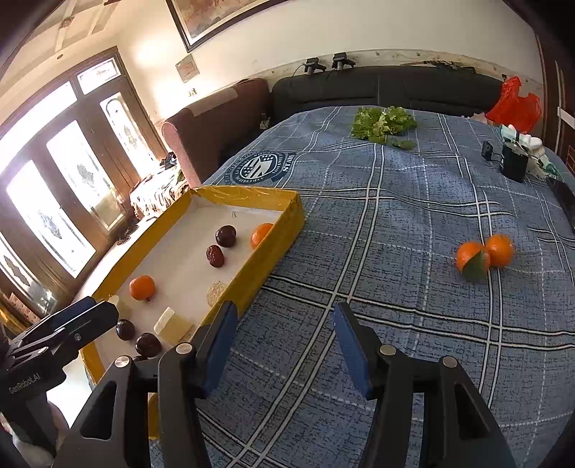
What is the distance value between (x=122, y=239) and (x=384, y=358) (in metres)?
3.157

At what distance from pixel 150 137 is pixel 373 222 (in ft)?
11.568

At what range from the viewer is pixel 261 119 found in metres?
1.526

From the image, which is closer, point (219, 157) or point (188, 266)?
point (188, 266)

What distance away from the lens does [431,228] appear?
7.99 inches

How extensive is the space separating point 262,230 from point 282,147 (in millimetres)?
311

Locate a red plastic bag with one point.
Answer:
[514, 104]

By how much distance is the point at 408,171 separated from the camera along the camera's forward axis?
27.8 centimetres

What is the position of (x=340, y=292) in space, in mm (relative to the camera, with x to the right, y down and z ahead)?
(52, 41, 197)

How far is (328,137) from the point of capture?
0.427 m

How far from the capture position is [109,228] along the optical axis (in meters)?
2.328

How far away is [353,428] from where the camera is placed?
11.2 centimetres

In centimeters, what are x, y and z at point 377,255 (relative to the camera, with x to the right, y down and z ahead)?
(9.5, 0.7, 21.2)

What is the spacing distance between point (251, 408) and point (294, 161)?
1.236 feet

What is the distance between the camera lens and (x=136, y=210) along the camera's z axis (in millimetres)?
2285

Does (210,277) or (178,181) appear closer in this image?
(210,277)

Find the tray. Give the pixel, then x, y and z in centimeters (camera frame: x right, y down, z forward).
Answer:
(266,265), at (-1.9, 1.7, 21.9)

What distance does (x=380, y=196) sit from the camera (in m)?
0.257

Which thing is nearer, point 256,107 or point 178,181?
point 256,107
